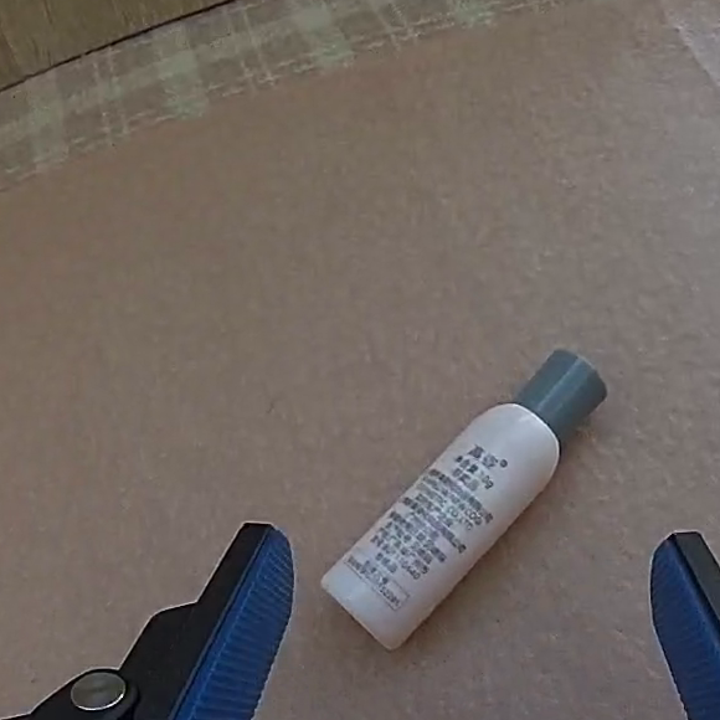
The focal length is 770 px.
Q1. How wide is the white bottle seen at column 478, row 487 from the gripper's point of view, in cm? Answer in JSON.
A1. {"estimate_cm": 2.0}

